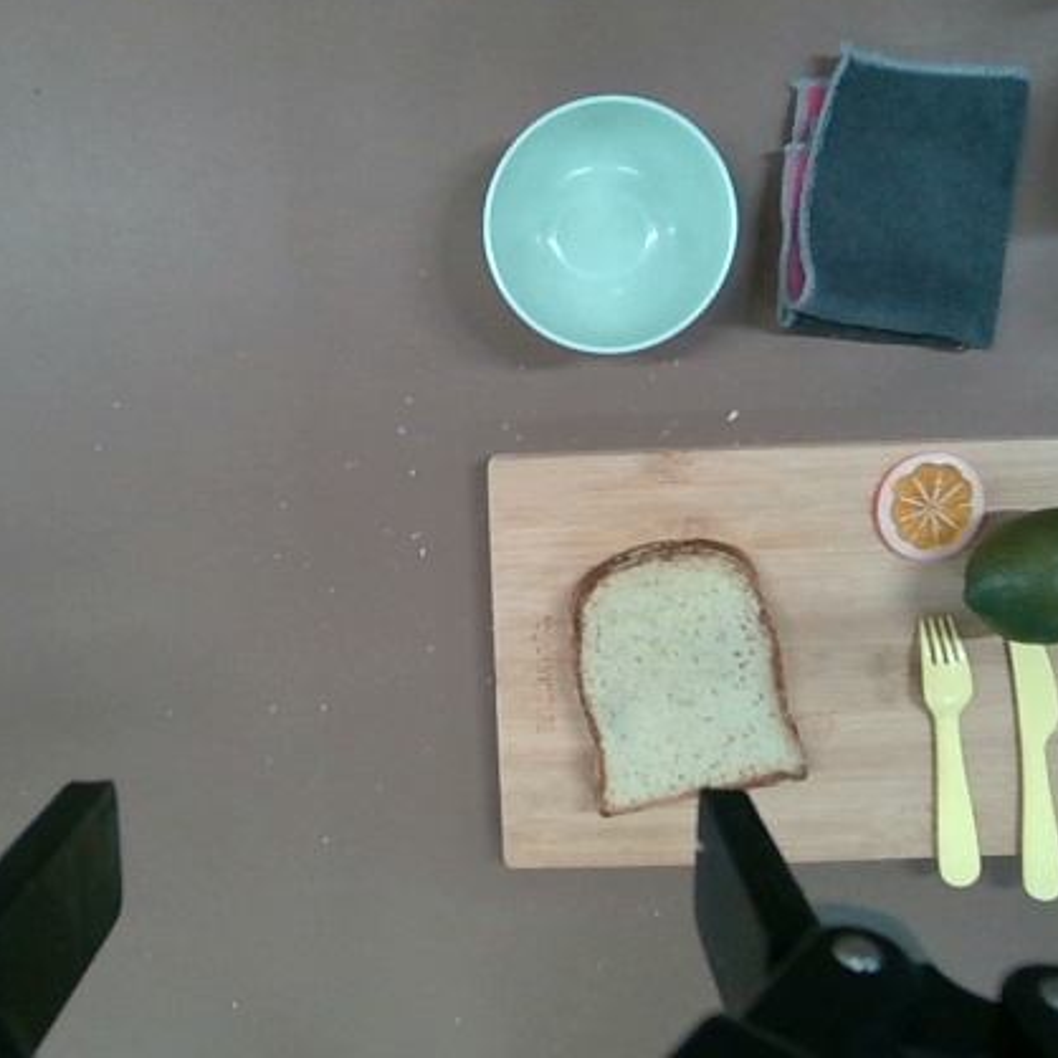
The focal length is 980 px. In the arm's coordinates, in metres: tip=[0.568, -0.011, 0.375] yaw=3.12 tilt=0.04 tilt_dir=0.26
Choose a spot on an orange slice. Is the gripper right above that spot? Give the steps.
Orange slice: at (927, 499)
Where the gripper would land: (483, 480)
Gap right in the image ≈ 0.232 m
Gap up in the image ≈ -0.010 m
Image right, in the arm's axes = (cos(yaw), sin(yaw)) = (cos(3.12), sin(3.12)) = (-1.000, 0.022)
Image up, in the arm's axes = (-sin(yaw), cos(yaw)) = (-0.022, -1.000)
Move = gap right × image right + gap up × image up = 0.232 × (-1.000, 0.022) + (-0.010) × (-0.022, -1.000) = (-0.232, 0.015) m
Goal = tip + move = (0.568, -0.011) + (-0.232, 0.015) = (0.336, 0.004) m
Distance to move = √((-0.232)² + 0.015²) = 0.232 m
Lined up (within 0.02 m)? 0.232 ≥ 0.02, so no
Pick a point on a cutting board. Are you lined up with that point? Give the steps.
Cutting board: at (849, 601)
Where the gripper would land: (483, 480)
Gap right in the image ≈ 0.195 m
Gap up in the image ≈ -0.066 m
Image right, in the arm's axes = (cos(yaw), sin(yaw)) = (cos(3.12), sin(3.12)) = (-1.000, 0.022)
Image up, in the arm's axes = (-sin(yaw), cos(yaw)) = (-0.022, -1.000)
Move = gap right × image right + gap up × image up = 0.195 × (-1.000, 0.022) + (-0.066) × (-0.022, -1.000) = (-0.194, 0.070) m
Goal = tip + move = (0.568, -0.011) + (-0.194, 0.070) = (0.374, 0.059) m
Distance to move = √((-0.194)² + 0.070²) = 0.206 m
Lined up (within 0.02 m)? 0.206 ≥ 0.02, so no
